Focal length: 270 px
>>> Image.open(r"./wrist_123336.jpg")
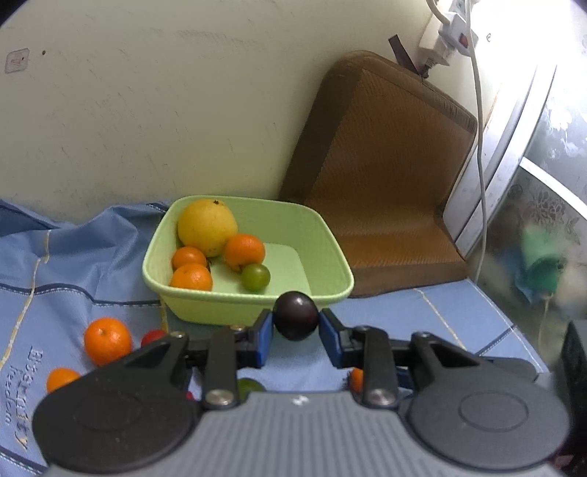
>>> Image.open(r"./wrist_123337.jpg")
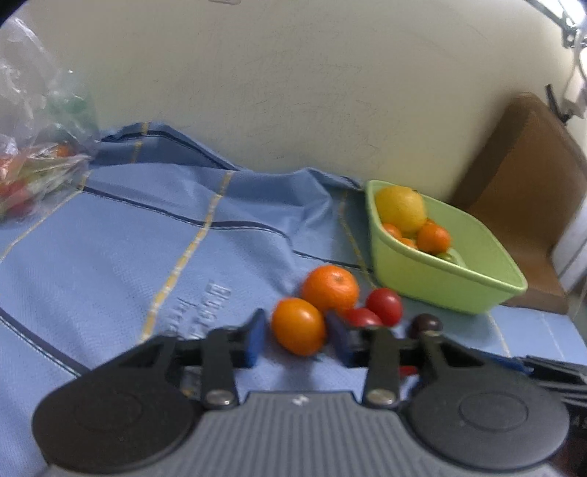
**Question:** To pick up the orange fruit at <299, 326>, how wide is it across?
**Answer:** That'd be about 3.4 centimetres.

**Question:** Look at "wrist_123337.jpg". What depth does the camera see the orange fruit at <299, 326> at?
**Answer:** The depth is 14.3 centimetres.

